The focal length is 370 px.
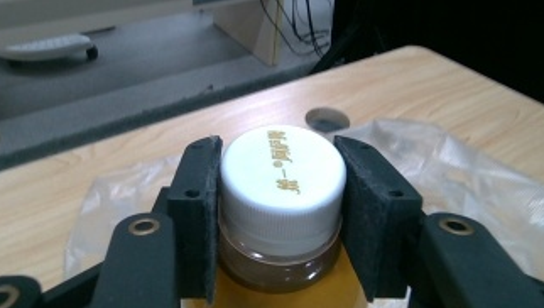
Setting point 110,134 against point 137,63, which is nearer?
point 110,134

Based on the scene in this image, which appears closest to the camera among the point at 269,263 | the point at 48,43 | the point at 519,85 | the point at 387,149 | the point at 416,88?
the point at 269,263

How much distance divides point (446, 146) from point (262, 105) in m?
0.22

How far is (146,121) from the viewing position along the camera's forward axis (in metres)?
1.35

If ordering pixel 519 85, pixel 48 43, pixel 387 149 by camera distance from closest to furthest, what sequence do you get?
pixel 387 149 → pixel 519 85 → pixel 48 43

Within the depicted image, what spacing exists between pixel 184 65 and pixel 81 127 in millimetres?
578

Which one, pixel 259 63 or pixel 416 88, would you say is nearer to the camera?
pixel 416 88

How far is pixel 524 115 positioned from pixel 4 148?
142.7 centimetres

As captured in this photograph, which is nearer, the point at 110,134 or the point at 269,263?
the point at 269,263

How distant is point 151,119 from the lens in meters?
1.36

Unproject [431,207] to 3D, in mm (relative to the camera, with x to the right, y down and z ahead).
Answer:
(114, 38, 275)

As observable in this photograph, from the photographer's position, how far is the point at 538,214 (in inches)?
9.52

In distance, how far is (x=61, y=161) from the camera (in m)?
0.33

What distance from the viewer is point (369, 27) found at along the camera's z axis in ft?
4.65

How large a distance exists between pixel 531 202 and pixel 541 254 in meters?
0.03

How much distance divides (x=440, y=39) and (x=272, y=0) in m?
0.67

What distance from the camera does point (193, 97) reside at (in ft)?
4.88

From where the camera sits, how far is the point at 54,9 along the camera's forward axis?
1.08 metres

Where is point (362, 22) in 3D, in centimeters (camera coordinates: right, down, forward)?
(33.4, -48.9, 139.0)

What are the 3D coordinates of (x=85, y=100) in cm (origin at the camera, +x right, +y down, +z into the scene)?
(-76.1, -21.7, 142.4)

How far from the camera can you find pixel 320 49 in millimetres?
1827

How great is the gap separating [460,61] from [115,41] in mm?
1573

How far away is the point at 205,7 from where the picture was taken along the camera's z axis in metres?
1.37
